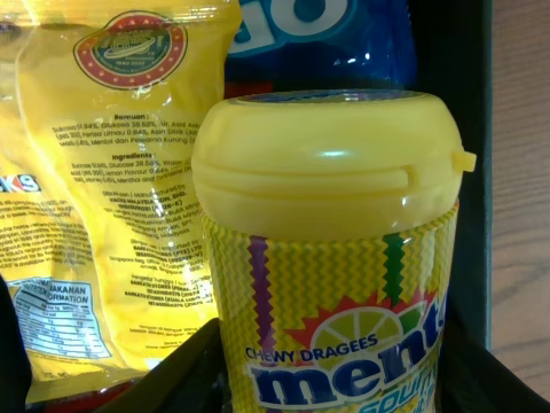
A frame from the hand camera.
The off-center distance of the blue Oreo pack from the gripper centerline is 0.006 metres left.
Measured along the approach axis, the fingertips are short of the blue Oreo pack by 0.083 metres.
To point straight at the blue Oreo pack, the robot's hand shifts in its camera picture up.
